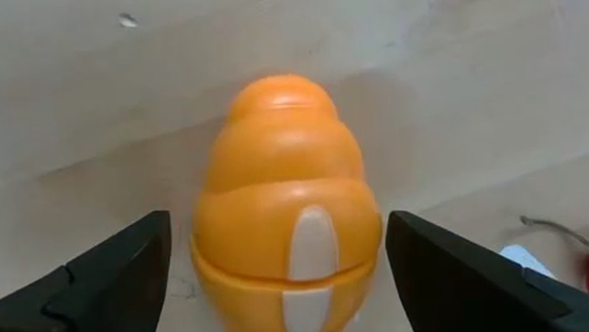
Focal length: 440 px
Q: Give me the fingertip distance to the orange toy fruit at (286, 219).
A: About 24 millimetres straight-line.
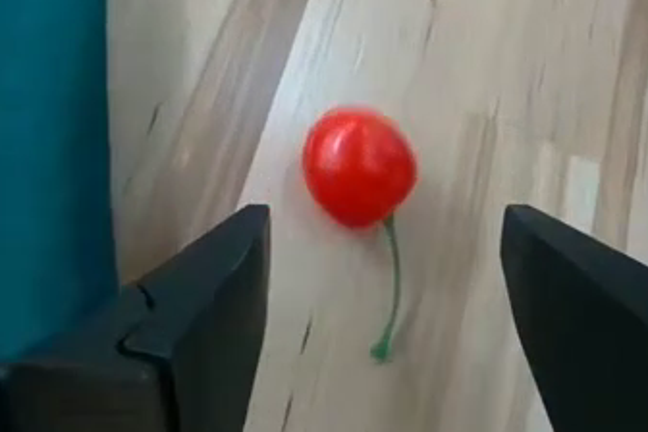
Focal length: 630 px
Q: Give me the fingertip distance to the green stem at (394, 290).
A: About 39 millimetres straight-line.
